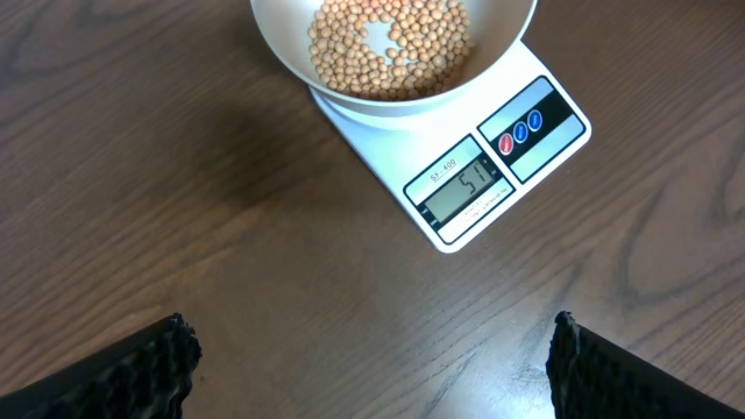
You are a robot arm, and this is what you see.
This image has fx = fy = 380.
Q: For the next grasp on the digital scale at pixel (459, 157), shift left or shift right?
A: Right
